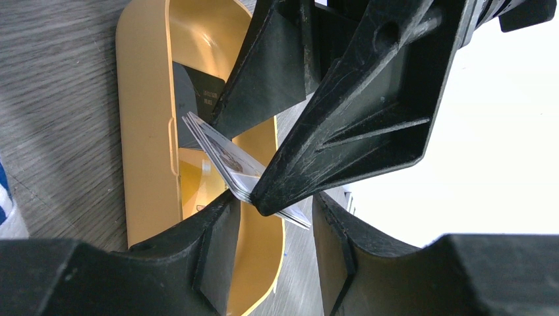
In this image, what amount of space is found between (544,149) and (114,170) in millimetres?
551

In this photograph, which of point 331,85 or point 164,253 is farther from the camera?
point 331,85

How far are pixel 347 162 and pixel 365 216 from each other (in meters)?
0.540

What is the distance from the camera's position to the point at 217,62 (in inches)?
8.46

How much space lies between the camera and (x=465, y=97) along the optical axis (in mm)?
413

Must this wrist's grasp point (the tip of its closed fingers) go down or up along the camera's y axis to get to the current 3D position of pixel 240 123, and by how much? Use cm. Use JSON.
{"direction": "up", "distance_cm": 3.9}

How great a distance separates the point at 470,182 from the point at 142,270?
0.571m

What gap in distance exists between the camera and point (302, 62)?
160mm

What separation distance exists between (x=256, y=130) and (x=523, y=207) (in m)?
0.525

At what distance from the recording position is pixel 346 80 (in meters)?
0.098

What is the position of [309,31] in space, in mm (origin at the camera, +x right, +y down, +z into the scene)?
(16, -68, 151)

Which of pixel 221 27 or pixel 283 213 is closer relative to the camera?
pixel 283 213

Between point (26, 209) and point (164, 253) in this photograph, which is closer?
point (164, 253)

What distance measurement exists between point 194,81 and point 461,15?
0.153m

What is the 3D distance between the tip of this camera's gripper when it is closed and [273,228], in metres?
0.069

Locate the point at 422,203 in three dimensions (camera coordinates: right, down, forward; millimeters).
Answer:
(280, 86, 555)

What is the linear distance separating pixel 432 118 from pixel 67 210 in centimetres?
15.8

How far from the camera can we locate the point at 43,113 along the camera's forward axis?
0.117m

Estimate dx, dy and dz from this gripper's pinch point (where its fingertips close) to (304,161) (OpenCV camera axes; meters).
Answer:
(0.012, -0.017, -0.039)

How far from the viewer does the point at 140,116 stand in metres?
0.131

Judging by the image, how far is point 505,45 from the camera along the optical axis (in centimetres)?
36.0

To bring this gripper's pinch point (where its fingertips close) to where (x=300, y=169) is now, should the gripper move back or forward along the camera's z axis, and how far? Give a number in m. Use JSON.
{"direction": "back", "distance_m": 0.037}

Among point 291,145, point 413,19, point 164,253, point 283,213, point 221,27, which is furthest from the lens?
point 221,27

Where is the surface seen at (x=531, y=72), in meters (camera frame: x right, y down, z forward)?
(0.329, -0.115, 0.367)

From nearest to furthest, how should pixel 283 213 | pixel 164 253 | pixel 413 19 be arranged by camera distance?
pixel 164 253 < pixel 413 19 < pixel 283 213

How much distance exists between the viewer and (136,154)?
13.3cm

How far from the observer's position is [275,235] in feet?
0.685
